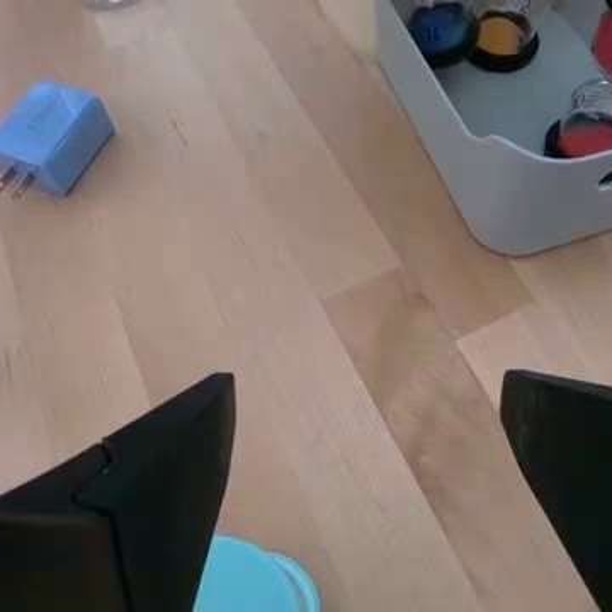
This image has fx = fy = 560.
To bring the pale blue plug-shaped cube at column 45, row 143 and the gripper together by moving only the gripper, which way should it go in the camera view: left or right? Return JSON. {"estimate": "left"}
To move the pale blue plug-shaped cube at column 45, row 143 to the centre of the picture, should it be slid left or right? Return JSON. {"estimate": "right"}
